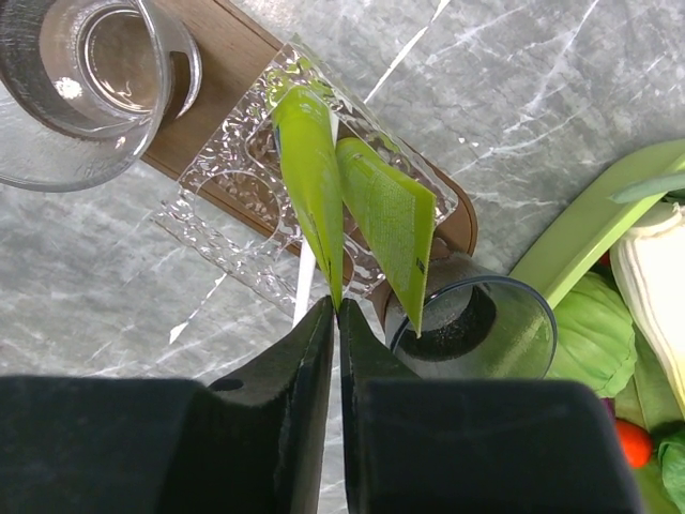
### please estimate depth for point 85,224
Roughly 28cm.

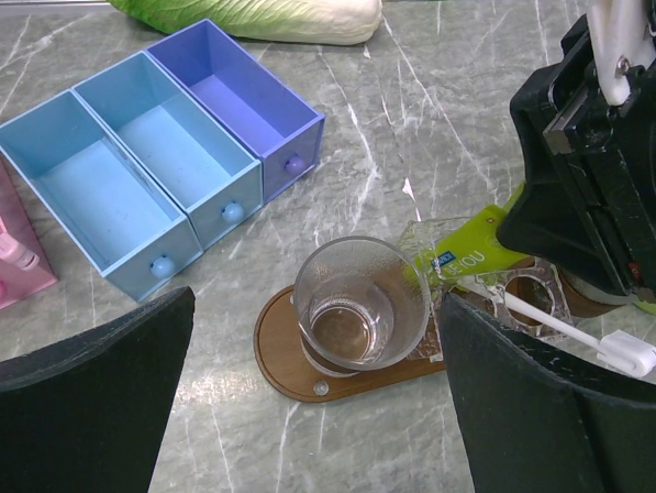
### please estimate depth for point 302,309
Roughly 27cm.

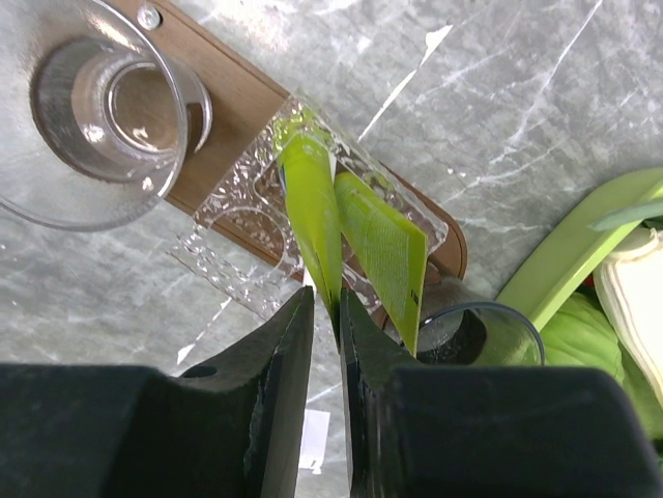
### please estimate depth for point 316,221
Roughly 14cm.

